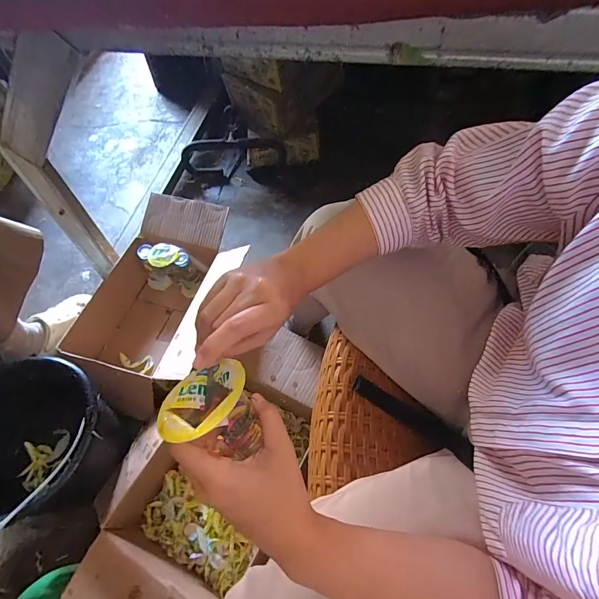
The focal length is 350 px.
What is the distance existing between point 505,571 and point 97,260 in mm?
965

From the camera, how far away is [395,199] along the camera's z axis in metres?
0.339

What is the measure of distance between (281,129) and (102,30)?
2.491ft

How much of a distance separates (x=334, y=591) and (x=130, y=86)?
5.810 ft

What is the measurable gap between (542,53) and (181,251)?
751mm

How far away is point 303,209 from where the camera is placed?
109.2 cm

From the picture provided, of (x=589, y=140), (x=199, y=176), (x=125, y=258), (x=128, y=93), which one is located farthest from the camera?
(x=128, y=93)

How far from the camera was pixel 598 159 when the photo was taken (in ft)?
0.719

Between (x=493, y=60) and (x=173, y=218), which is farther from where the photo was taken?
(x=173, y=218)

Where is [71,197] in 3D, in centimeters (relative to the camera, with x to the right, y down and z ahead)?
(-47.9, -21.5, 74.1)

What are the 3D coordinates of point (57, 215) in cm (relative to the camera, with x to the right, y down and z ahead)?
(-52.4, -18.3, 76.3)

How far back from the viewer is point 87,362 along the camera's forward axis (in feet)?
2.433

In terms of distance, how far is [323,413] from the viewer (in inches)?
18.55

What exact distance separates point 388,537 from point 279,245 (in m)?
0.860

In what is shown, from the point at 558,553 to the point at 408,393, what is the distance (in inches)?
10.71

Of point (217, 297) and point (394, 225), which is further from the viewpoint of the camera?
point (394, 225)

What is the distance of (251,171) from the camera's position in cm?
115.0

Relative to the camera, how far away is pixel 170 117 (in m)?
1.371

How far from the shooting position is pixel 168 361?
27.21 inches

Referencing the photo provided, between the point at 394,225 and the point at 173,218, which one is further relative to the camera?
the point at 173,218

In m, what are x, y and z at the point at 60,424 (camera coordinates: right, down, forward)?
(-0.495, 0.259, 0.729)

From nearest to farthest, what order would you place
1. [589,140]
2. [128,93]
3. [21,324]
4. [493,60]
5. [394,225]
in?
[589,140], [394,225], [493,60], [21,324], [128,93]

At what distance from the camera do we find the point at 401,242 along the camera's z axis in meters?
0.356
